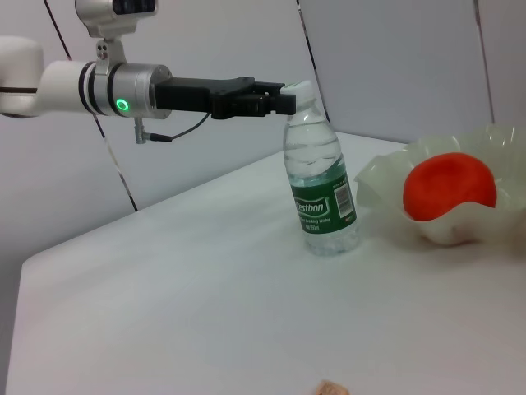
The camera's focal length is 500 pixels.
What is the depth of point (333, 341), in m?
0.40
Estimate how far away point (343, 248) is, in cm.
51.9
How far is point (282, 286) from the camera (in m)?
0.50
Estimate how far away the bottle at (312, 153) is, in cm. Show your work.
Real size ~ 17.9 cm
Edge pixels: (295, 84), (337, 254)
Apparent size = sqrt((337 - 295)**2 + (254 - 84)**2) = 175 px
Depth = focal length * real size / apparent size = 500 * 17.9 / 175 = 51.1 cm
